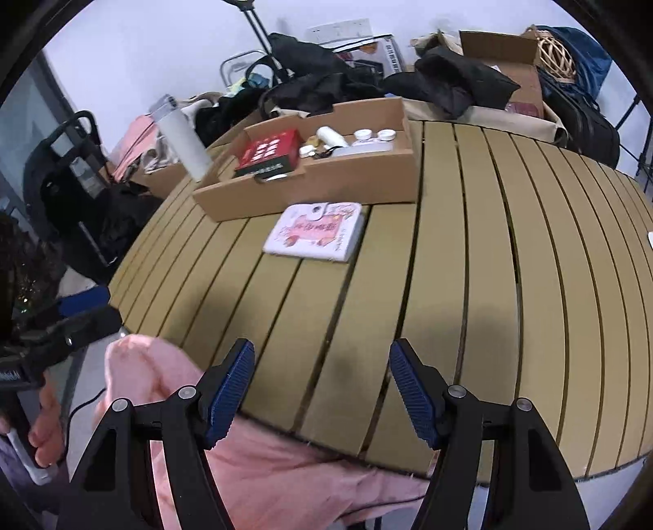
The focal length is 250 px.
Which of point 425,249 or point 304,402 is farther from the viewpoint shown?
point 425,249

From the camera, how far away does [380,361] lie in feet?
0.638

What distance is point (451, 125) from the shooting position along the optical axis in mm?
357

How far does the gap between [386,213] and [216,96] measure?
82.4cm

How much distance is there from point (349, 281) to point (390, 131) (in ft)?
0.920

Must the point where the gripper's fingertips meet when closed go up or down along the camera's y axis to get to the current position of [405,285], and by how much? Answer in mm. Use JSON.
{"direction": "up", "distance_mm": 29}

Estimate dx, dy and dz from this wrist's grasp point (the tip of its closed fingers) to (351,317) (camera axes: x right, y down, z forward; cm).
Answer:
(2.5, 0.0, 9.4)

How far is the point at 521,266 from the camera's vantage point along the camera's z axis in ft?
0.640

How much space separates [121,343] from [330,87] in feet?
2.126

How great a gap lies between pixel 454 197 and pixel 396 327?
180mm

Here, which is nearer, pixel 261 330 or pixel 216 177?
pixel 261 330

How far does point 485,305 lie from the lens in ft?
0.624

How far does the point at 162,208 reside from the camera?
49.7cm

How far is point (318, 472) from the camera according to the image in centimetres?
14.3

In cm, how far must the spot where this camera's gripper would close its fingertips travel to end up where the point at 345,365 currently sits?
8.3

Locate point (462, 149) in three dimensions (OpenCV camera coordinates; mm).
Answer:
(218, -198, 312)

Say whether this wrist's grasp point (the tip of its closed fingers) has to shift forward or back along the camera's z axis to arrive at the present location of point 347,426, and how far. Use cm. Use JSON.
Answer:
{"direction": "forward", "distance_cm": 4.3}

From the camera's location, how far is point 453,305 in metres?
0.200

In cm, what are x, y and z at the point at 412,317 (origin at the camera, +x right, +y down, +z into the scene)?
(7.8, 3.5, 20.7)

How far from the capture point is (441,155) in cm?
31.4

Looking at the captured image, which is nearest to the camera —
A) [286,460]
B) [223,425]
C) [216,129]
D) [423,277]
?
[223,425]

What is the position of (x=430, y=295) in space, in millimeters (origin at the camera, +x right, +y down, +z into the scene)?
(98, 17, 212)

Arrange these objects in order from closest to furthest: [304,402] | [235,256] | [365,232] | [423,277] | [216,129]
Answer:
[304,402], [423,277], [365,232], [235,256], [216,129]

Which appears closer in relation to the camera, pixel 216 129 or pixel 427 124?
pixel 427 124

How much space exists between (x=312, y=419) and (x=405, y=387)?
4.90 inches

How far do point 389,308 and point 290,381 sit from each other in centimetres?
10.9

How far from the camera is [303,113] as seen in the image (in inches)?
21.86
